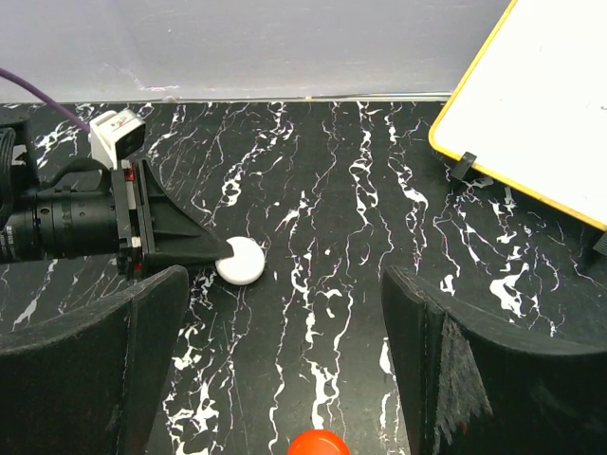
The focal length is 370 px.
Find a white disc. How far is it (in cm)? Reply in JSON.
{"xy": [241, 269], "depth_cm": 36.7}
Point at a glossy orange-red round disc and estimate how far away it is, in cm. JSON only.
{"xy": [315, 441], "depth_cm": 27.4}
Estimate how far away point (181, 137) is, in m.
0.532
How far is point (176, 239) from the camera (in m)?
0.337
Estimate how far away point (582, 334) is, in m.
0.315
